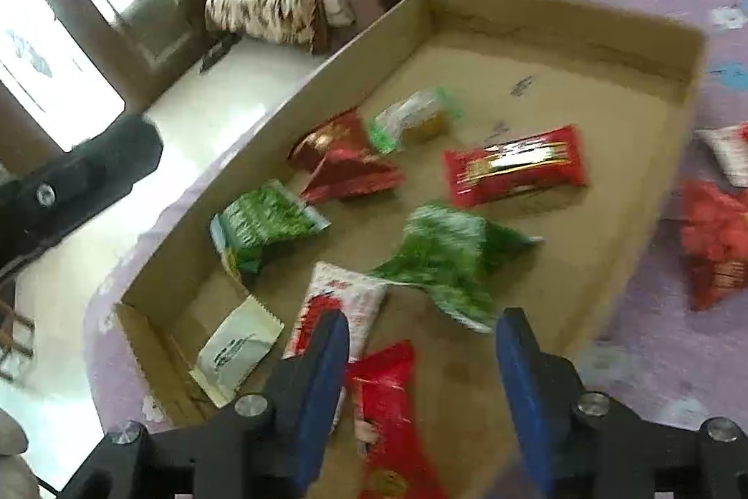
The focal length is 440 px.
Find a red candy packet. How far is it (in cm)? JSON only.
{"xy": [542, 161], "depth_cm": 19.2}
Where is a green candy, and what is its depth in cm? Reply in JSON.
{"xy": [447, 255], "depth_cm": 16.5}
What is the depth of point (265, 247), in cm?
22.9
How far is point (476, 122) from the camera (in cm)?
24.1
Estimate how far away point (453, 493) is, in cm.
13.6
